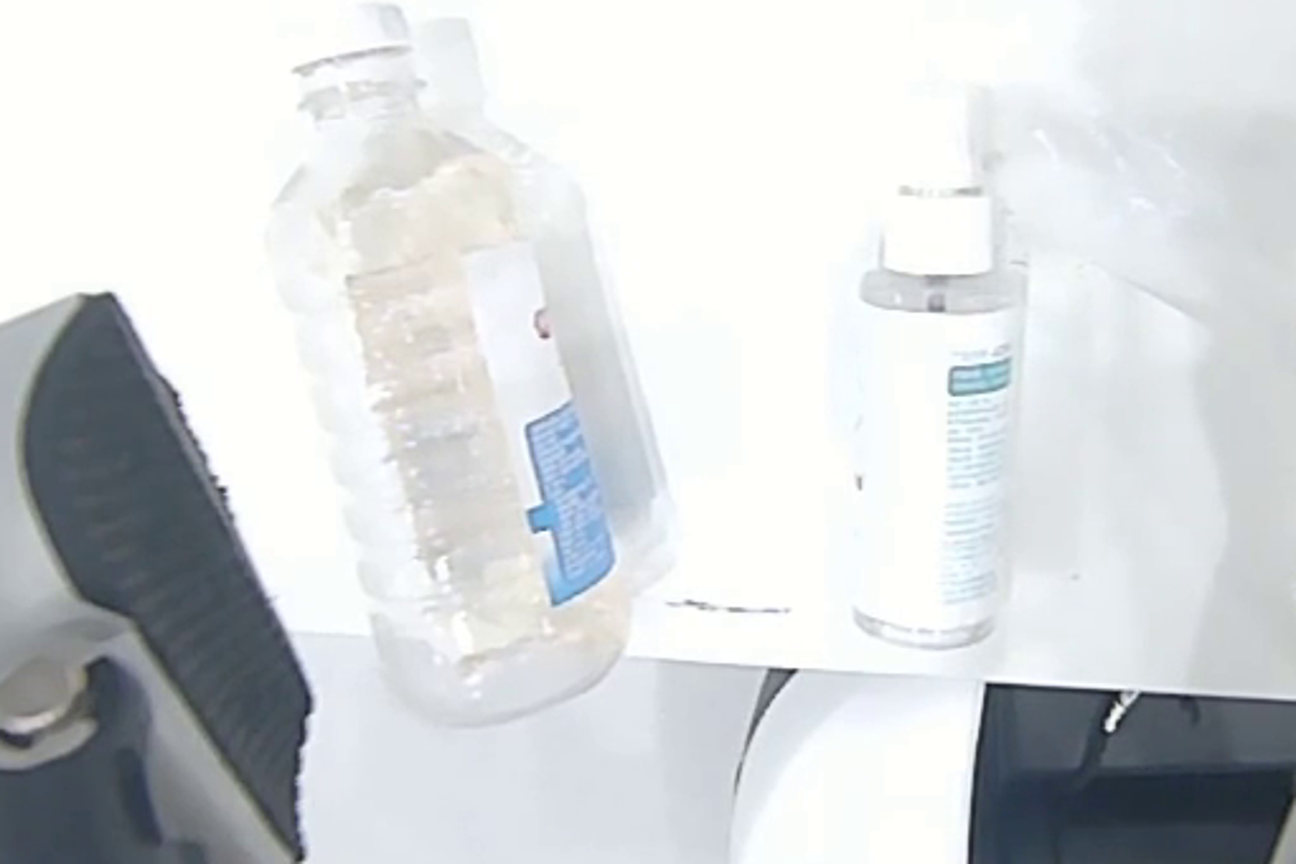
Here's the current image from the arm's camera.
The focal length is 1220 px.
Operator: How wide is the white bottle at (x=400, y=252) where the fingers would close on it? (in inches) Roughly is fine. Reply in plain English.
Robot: In reality, the white bottle at (x=400, y=252) is 2 inches wide.
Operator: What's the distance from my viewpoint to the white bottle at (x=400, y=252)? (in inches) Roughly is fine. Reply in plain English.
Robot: From the lens, the white bottle at (x=400, y=252) is about 11 inches away.
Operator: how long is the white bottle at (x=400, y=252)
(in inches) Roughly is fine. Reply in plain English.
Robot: The longest measurement of the white bottle at (x=400, y=252) is around 7 inches.
